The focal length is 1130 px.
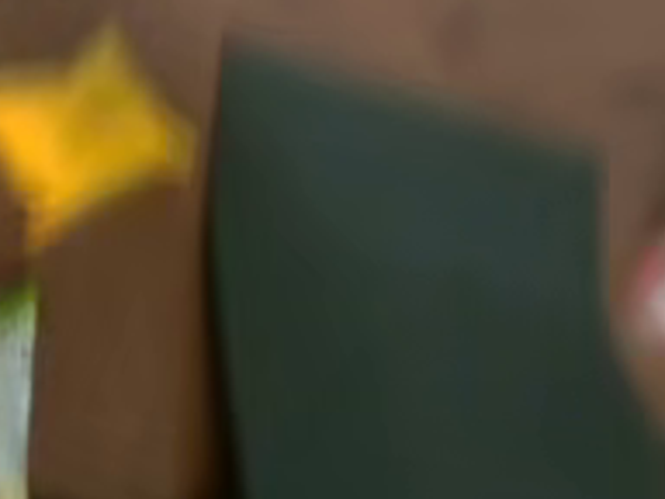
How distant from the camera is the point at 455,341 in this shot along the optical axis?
473mm

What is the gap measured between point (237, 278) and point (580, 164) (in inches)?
8.26

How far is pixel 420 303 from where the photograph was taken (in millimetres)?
486

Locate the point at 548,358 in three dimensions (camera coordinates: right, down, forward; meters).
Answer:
(0.091, 0.048, 0.499)

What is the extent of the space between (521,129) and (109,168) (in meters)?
0.221

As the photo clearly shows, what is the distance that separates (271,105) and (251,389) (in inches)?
5.99

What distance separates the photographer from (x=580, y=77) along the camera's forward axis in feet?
1.941

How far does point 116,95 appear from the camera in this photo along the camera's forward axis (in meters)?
0.427

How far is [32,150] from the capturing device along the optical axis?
0.407 meters

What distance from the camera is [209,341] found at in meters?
0.439

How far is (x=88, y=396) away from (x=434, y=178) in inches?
7.73

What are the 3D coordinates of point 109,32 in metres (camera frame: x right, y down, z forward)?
(-0.093, -0.088, 0.465)

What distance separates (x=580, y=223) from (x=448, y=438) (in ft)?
0.573

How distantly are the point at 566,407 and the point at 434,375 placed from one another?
0.064 m

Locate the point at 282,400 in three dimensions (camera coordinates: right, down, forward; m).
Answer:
(-0.018, 0.053, 0.391)

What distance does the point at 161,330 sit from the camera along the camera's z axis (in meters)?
0.430

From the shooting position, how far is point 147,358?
42.4 centimetres

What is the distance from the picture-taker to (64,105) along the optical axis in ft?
1.361
